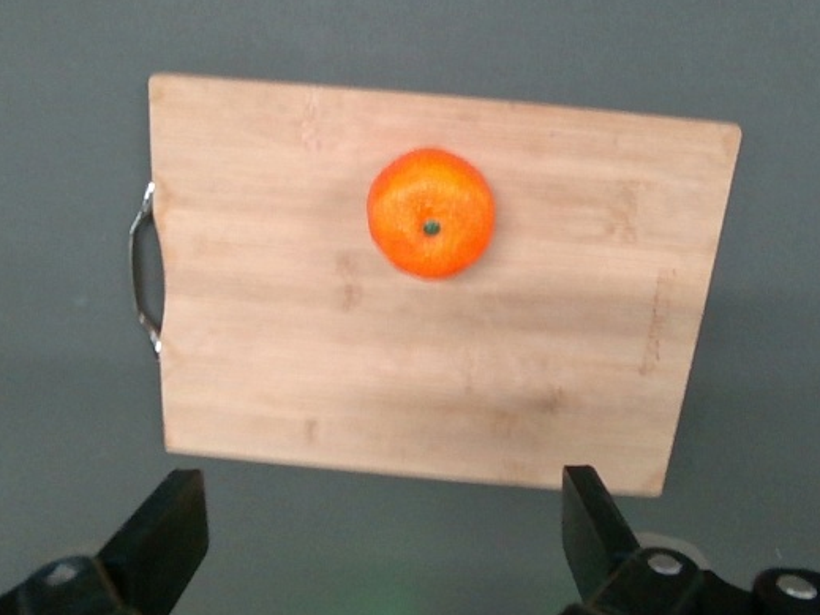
<question>Q: lateral offset of the wooden cutting board @ [537, 362] from the end effector's fingertips. Answer in centimeters.</question>
<answer>Right: 7.9 centimetres</answer>
<question>Based on the hand-eye camera, up or down to aim at the orange @ [428, 198]?</question>
<answer>Up</answer>
<question>Is the gripper going to be short of the wooden cutting board @ [537, 362] even after moving 9 centimetres in the direction it points?</question>
<answer>Yes</answer>
<question>Does the TCP fall short of the orange @ [428, 198] after 7 centimetres along its heading?</question>
<answer>Yes</answer>
